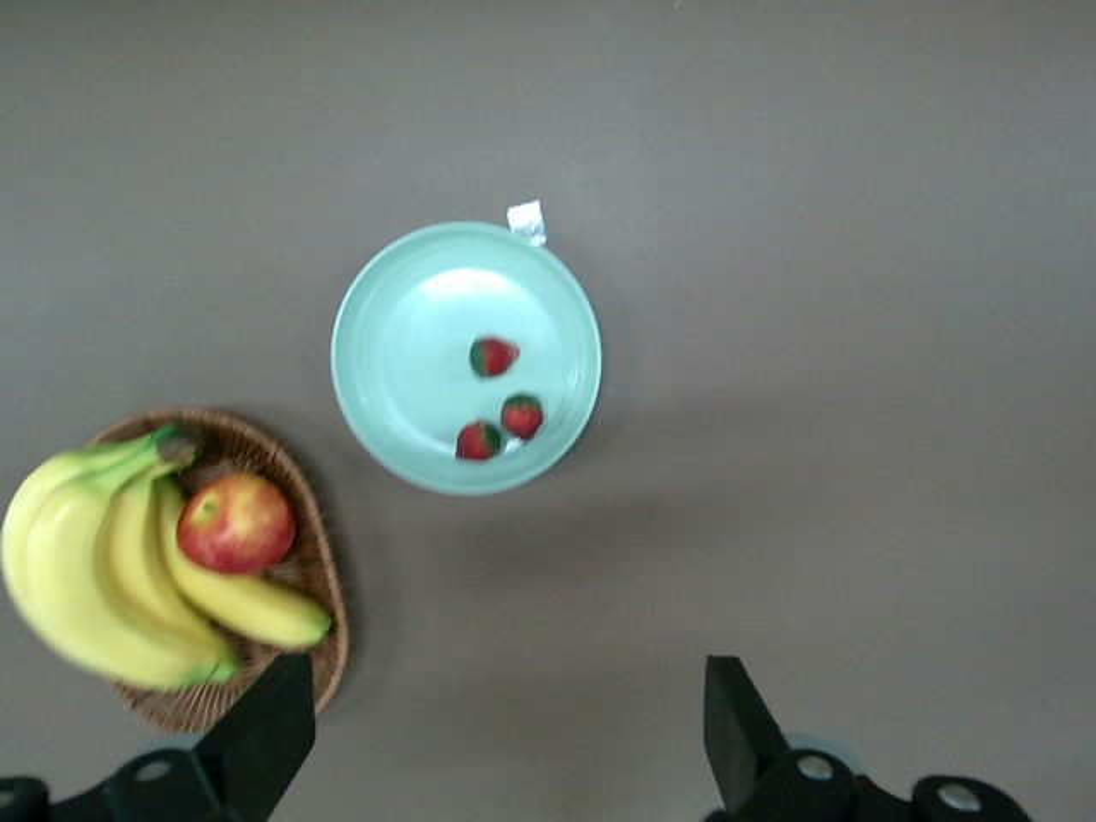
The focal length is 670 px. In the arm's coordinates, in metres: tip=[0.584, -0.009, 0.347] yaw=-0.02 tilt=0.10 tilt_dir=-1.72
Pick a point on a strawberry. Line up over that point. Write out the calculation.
Strawberry: pixel (523, 415)
Where the gripper would land: (545, 416)
Error right in the picture ≈ -0.016 m
Error up in the picture ≈ 0.003 m
Picture right, in the arm's axes = (cos(yaw), sin(yaw)) = (cos(-0.02), sin(-0.02)) = (1.000, -0.020)
Picture up, in the arm's axes = (-sin(yaw), cos(yaw)) = (0.020, 1.000)
Move = error right * picture right + error up * picture up = -0.016 * (1.000, -0.020) + 0.003 * (0.020, 1.000) = (-0.016, 0.003) m
New position = tip + move = (0.584, -0.009) + (-0.016, 0.003) = (0.568, -0.006) m
Length of the move = sqrt((-0.016)^2 + 0.003^2) = 0.016 m
Lined up before moving (within 0.02 m)? 0.016 < 0.02, so yes
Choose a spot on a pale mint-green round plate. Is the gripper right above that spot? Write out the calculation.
Pale mint-green round plate: pixel (451, 283)
Where the gripper would land: (545, 416)
Error right in the picture ≈ -0.069 m
Error up in the picture ≈ 0.100 m
Picture right, in the arm's axes = (cos(yaw), sin(yaw)) = (cos(-0.02), sin(-0.02)) = (1.000, -0.020)
Picture up, in the arm's axes = (-sin(yaw), cos(yaw)) = (0.020, 1.000)
Move = error right * picture right + error up * picture up = -0.069 * (1.000, -0.020) + 0.100 * (0.020, 1.000) = (-0.067, 0.101) m
New position = tip + move = (0.584, -0.009) + (-0.067, 0.101) = (0.517, 0.092) m
Length of the move = sqrt((-0.067)^2 + 0.101^2) = 0.121 m
Lined up (within 0.02 m)? 0.121 >= 0.02, so no
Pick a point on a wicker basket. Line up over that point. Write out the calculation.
Wicker basket: pixel (233, 444)
Where the gripper would land: (545, 416)
Error right in the picture ≈ -0.240 m
Error up in the picture ≈ -0.019 m
Picture right, in the arm's axes = (cos(yaw), sin(yaw)) = (cos(-0.02), sin(-0.02)) = (1.000, -0.020)
Picture up, in the arm's axes = (-sin(yaw), cos(yaw)) = (0.020, 1.000)
Move = error right * picture right + error up * picture up = -0.240 * (1.000, -0.020) + (-0.019) * (0.020, 1.000) = (-0.240, -0.014) m
New position = tip + move = (0.584, -0.009) + (-0.240, -0.014) = (0.344, -0.023) m
Length of the move = sqrt((-0.240)^2 + (-0.014)^2) = 0.240 m
Lined up before moving (within 0.02 m)? 0.240 >= 0.02, so no
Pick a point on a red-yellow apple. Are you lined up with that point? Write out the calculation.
Red-yellow apple: pixel (237, 526)
Where the gripper would land: (545, 416)
Error right in the picture ≈ -0.214 m
Error up in the picture ≈ -0.064 m
Picture right, in the arm's axes = (cos(yaw), sin(yaw)) = (cos(-0.02), sin(-0.02)) = (1.000, -0.020)
Picture up, in the arm's axes = (-sin(yaw), cos(yaw)) = (0.020, 1.000)
Move = error right * picture right + error up * picture up = -0.214 * (1.000, -0.020) + (-0.064) * (0.020, 1.000) = (-0.215, -0.060) m
New position = tip + move = (0.584, -0.009) + (-0.215, -0.060) = (0.369, -0.069) m
Length of the move = sqrt((-0.215)^2 + (-0.060)^2) = 0.223 m
Lined up (within 0.02 m)? 0.223 >= 0.02, so no
